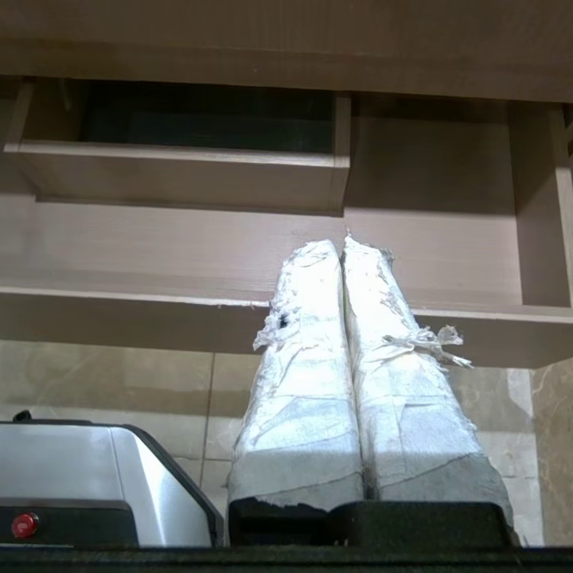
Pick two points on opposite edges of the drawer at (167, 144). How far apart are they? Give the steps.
Physical span ≈ 42.0 cm
Edge pixels: (7, 137), (349, 153)
Span in pixels = √((349 - 7)² + (153 - 137)²) = 342 px
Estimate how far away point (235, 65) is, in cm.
55.2
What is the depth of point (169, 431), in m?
0.882
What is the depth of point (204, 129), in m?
0.798
